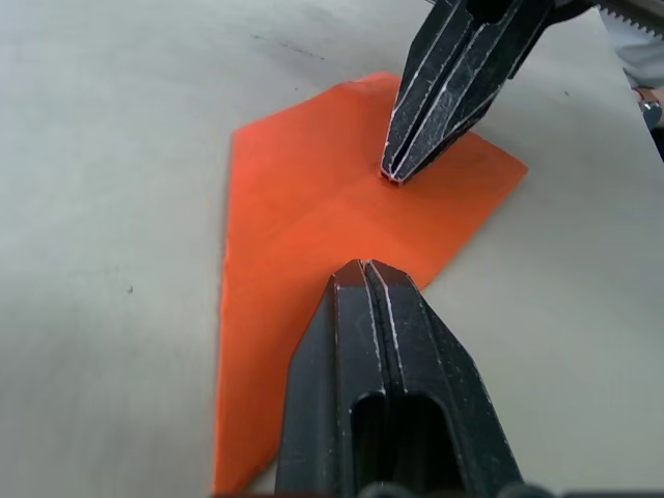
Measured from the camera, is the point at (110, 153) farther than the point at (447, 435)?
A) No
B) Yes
B)

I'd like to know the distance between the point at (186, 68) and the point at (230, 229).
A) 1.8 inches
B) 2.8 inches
B)

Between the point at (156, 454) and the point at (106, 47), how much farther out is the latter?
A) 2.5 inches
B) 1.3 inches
A)

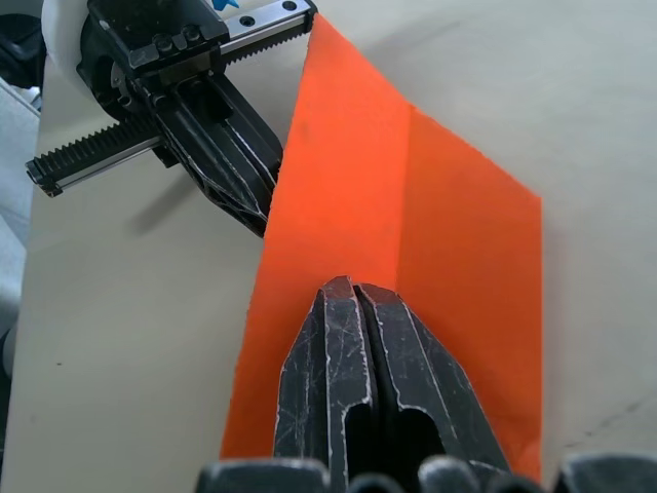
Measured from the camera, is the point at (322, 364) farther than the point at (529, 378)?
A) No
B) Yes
A)

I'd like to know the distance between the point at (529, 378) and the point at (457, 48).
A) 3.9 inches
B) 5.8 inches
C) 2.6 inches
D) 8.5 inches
B)

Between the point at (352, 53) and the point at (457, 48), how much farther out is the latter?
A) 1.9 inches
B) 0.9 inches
A)

